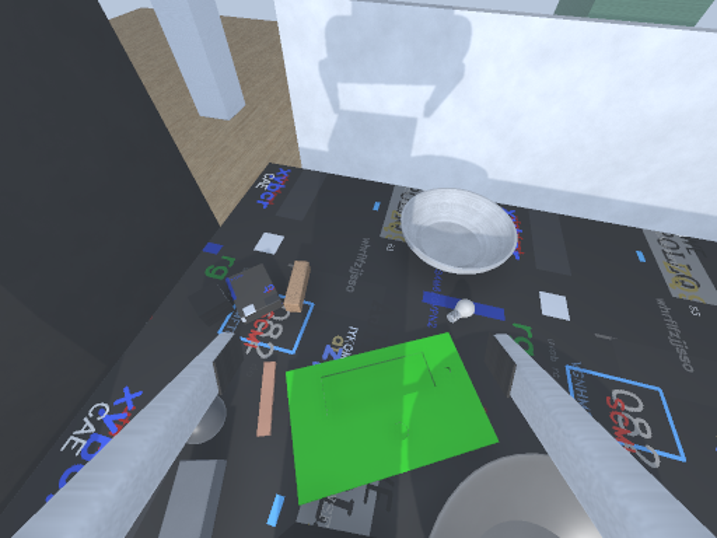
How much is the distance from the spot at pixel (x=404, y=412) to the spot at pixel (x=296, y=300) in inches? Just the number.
6.7

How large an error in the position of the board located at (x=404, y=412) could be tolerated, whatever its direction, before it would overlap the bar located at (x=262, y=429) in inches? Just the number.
0.5

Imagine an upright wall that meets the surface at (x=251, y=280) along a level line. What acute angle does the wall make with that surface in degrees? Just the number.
90

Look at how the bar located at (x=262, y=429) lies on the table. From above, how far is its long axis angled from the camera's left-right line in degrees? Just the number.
85

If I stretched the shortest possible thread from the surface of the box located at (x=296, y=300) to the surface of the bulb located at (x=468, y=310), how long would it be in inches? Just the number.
7.0

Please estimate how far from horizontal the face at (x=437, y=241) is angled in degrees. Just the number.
0

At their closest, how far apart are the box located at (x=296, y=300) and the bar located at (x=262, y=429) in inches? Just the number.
2.5

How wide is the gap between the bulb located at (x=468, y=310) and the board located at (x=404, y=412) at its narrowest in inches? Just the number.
0.5

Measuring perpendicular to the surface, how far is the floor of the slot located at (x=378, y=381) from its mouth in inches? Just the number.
0.2

